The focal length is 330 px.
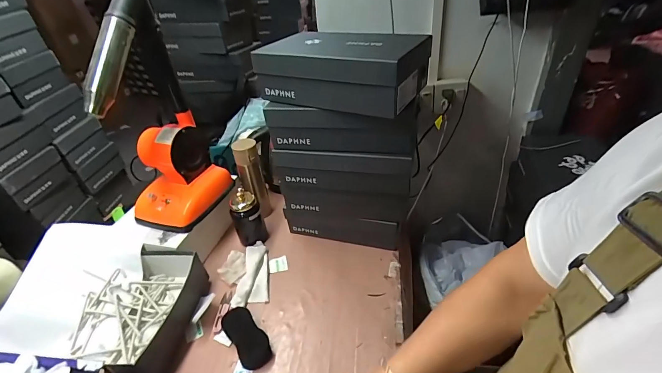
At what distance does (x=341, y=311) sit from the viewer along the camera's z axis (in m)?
0.72

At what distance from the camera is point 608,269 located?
0.22m

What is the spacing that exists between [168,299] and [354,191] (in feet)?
1.62

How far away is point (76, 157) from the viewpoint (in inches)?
36.54

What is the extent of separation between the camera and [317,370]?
2.025 feet

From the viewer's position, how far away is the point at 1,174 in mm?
750

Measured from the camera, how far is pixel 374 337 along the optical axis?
66.4 centimetres

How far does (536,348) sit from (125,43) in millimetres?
765

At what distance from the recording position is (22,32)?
0.81m

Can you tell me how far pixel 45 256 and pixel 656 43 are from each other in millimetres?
1544

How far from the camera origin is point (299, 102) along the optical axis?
2.122 feet

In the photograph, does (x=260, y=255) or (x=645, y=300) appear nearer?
(x=645, y=300)

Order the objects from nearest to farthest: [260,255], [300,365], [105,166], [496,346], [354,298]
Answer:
[496,346], [300,365], [354,298], [260,255], [105,166]

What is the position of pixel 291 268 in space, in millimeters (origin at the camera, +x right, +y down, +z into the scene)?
(-98, 203, 827)

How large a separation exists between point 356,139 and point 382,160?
0.218 ft

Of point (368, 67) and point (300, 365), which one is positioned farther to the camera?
point (300, 365)

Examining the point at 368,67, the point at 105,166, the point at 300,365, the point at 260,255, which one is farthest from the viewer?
the point at 105,166

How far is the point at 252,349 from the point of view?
2.161 ft

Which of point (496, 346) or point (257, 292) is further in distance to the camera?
point (257, 292)

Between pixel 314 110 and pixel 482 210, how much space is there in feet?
2.22

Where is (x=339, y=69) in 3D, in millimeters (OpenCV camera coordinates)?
(15, -195, 554)

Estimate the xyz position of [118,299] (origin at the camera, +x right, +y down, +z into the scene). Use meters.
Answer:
(-0.466, 0.248, 0.736)

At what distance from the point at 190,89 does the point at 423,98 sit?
33.05 inches
